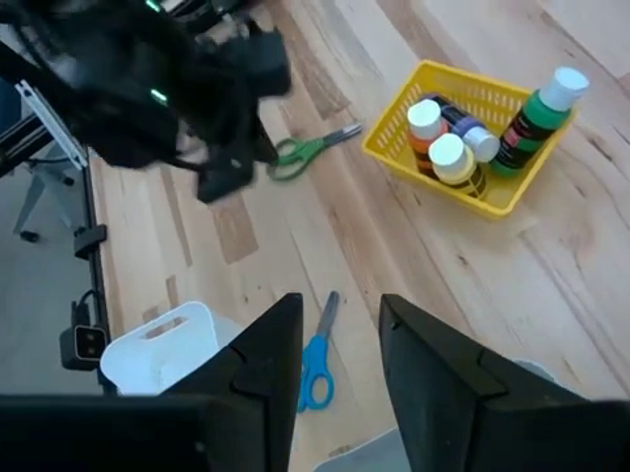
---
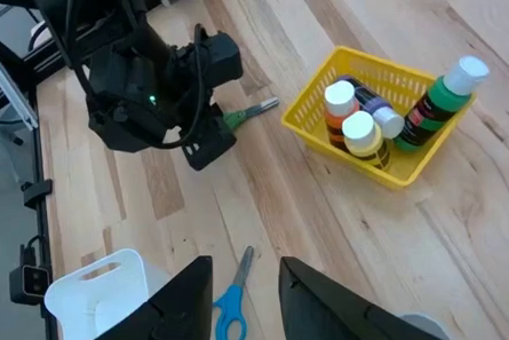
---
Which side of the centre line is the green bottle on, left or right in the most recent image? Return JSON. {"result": "right"}
